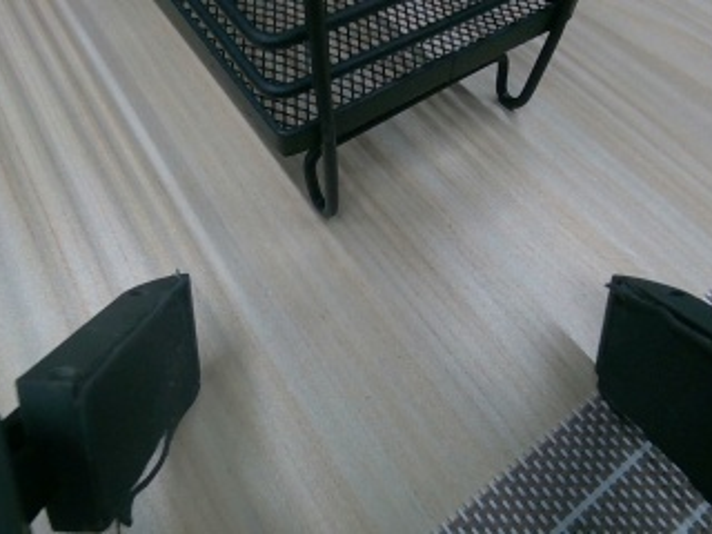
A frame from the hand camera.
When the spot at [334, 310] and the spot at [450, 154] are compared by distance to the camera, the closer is the spot at [334, 310].
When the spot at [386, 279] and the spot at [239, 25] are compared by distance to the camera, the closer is the spot at [239, 25].
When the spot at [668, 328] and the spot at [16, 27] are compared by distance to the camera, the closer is the spot at [668, 328].
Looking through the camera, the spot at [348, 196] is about 122 millimeters away.
